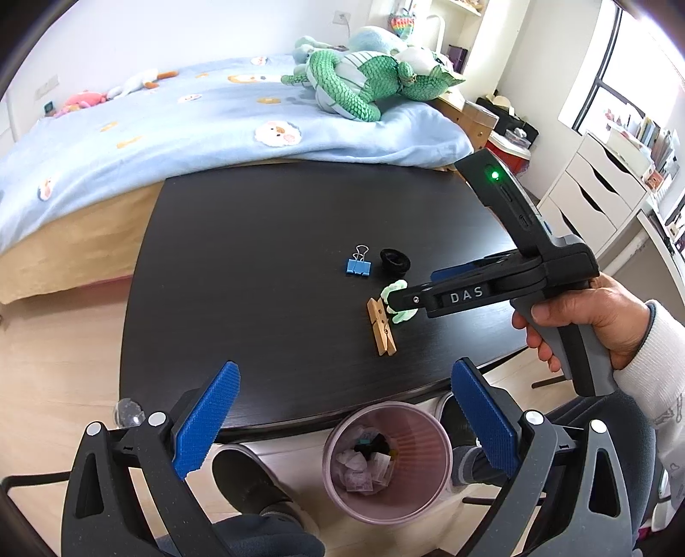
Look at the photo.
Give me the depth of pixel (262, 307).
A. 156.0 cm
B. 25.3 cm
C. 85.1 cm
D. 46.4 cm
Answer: B. 25.3 cm
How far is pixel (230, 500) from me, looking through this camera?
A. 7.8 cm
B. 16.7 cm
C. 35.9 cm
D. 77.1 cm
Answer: C. 35.9 cm
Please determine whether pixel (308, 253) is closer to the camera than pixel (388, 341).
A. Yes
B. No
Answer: B. No
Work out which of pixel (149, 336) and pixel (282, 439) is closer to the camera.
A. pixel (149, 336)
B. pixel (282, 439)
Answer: A. pixel (149, 336)
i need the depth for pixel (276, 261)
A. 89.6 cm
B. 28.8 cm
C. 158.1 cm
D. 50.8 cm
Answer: B. 28.8 cm
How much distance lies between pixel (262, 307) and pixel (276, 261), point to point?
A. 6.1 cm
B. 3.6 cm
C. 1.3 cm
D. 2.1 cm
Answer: A. 6.1 cm
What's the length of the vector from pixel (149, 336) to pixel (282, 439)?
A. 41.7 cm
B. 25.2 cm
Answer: A. 41.7 cm
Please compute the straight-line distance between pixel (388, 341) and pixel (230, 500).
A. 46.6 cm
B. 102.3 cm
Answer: A. 46.6 cm
